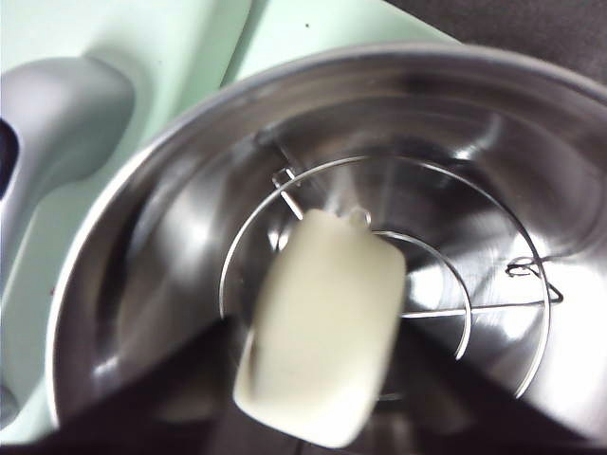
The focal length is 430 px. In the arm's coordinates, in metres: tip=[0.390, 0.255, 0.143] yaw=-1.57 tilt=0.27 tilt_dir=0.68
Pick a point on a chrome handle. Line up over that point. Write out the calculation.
Chrome handle: at (57, 123)
Spot straight below the gripper: (314, 328)
Offset right in the picture ≈ -0.064 m
Offset up in the picture ≈ 0.056 m
Picture right, in the arm's axes = (cos(yaw), sin(yaw)) = (cos(-1.57), sin(-1.57)) = (0.001, -1.000)
Picture up, in the arm's axes = (-sin(yaw), cos(yaw)) = (1.000, 0.001)
Move = offset right × picture right + offset up × picture up = -0.064 × (0.001, -1.000) + 0.056 × (1.000, 0.001) = (0.056, 0.064) m
Goal = tip + move = (0.390, 0.255) + (0.056, 0.064) = (0.446, 0.319) m
Length of the move = √(0.056² + 0.064²) = 0.085 m
Lined up already (within 0.02 m)? 0.085 ≥ 0.02, so no
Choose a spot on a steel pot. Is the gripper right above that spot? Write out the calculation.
Steel pot: at (142, 209)
Spot straight below the gripper: (314, 328)
Offset right in the picture ≈ -0.038 m
Offset up in the picture ≈ 0.036 m
Picture right, in the arm's axes = (cos(yaw), sin(yaw)) = (cos(-1.57), sin(-1.57)) = (0.001, -1.000)
Picture up, in the arm's axes = (-sin(yaw), cos(yaw)) = (1.000, 0.001)
Move = offset right × picture right + offset up × picture up = -0.038 × (0.001, -1.000) + 0.036 × (1.000, 0.001) = (0.036, 0.038) m
Goal = tip + move = (0.390, 0.255) + (0.036, 0.038) = (0.426, 0.293) m
Length of the move = √(0.036² + 0.038²) = 0.052 m
Lined up (within 0.02 m)? 0.052 ≥ 0.02, so no
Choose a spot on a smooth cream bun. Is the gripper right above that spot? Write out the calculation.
Smooth cream bun: at (322, 313)
Spot straight below the gripper: (314, 328)
Offset right in the picture ≈ 0.006 m
Offset up in the picture ≈ 0.013 m
Picture right, in the arm's axes = (cos(yaw), sin(yaw)) = (cos(-1.57), sin(-1.57)) = (0.001, -1.000)
Picture up, in the arm's axes = (-sin(yaw), cos(yaw)) = (1.000, 0.001)
Move = offset right × picture right + offset up × picture up = 0.006 × (0.001, -1.000) + 0.013 × (1.000, 0.001) = (0.013, -0.006) m
Goal = tip + move = (0.390, 0.255) + (0.013, -0.006) = (0.403, 0.249) m
Length of the move = √(0.013² + (-0.006)²) = 0.014 m
Lined up (within 0.02 m)? 0.014 < 0.02, so yes
